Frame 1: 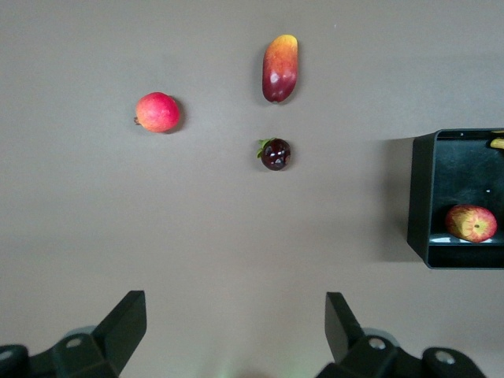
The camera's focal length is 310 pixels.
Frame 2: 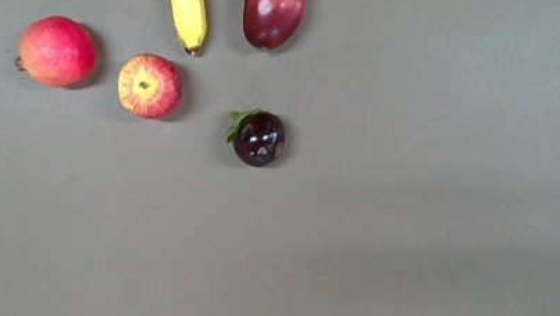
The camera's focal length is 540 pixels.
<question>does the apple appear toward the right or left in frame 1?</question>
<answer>Right</answer>
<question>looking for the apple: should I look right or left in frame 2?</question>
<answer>Left</answer>
